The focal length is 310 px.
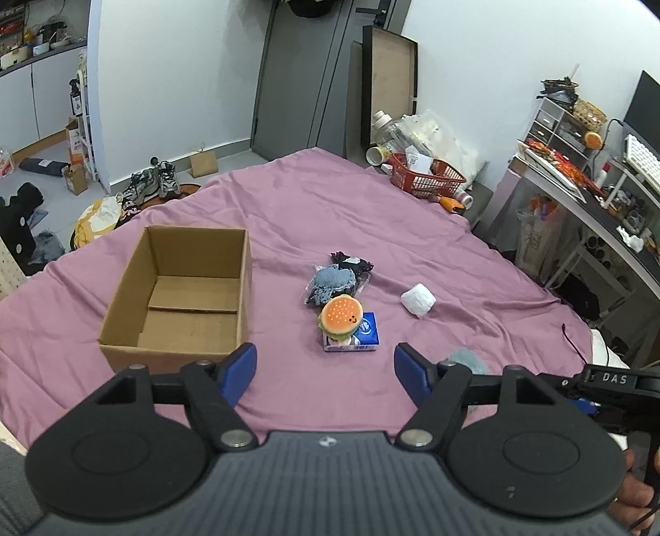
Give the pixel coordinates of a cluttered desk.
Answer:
(578, 186)

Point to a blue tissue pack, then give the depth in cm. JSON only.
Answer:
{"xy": [363, 332], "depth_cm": 39.4}

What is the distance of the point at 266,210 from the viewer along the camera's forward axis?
1.898 feet

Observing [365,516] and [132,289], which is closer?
[365,516]

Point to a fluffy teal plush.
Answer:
[466, 359]

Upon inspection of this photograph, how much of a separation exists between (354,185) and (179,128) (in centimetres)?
111.1

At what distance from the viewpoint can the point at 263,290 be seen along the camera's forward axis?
1.475 feet

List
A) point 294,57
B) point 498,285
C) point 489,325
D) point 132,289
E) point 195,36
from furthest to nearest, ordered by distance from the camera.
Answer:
1. point 294,57
2. point 195,36
3. point 498,285
4. point 489,325
5. point 132,289

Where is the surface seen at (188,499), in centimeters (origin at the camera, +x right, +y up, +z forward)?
(-2.4, -4.0, 3.9)

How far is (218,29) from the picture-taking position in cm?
103.0

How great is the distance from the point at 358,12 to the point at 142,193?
1241 mm

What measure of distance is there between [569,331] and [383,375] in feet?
1.568

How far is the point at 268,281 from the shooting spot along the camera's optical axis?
46.1cm

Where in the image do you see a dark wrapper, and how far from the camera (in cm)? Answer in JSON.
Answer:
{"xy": [354, 263], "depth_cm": 46.2}

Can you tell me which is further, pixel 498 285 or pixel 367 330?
pixel 498 285

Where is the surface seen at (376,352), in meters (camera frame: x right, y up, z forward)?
(0.067, -0.104, 0.400)

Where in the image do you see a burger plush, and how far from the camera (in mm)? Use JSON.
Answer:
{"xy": [341, 316], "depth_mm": 371}

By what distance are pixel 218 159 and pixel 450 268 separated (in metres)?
1.486

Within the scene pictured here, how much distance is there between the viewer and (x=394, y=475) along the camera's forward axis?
4.8 cm

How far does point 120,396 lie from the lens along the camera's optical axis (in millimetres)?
72

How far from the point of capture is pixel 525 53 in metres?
0.658

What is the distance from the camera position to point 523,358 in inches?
16.95

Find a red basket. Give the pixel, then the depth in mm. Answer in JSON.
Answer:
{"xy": [424, 179], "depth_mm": 741}
